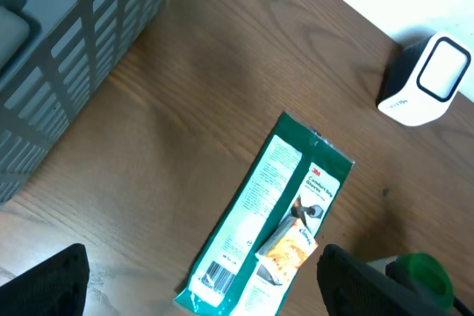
Q1. Sweeping a ruler's edge bottom-to-top across the picture, which object does it meet first, the green packet at (299,170) or the barcode?
A1. the barcode

Q2. In the camera view, does sliding the green packet at (299,170) away from the barcode mean moving it right or left?
A2. right

Q3. If a scanner moves across this frame right to left, which of the barcode or the green packet at (299,170) gets scanned earlier?
A3. the green packet

